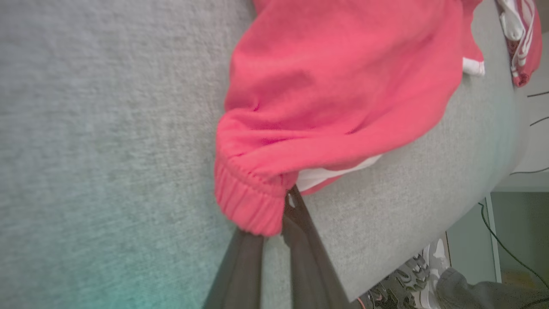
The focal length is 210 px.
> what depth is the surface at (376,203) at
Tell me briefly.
About 134 millimetres.
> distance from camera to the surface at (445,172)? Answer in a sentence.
The depth is 180 millimetres.
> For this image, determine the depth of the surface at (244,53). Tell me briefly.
81 millimetres.
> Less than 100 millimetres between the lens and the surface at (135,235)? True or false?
True.
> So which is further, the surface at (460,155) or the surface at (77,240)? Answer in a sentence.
My answer is the surface at (460,155).
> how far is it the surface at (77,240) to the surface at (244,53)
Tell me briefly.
Roughly 85 millimetres in a straight line.
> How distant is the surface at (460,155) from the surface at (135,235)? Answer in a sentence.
They're about 259 millimetres apart.
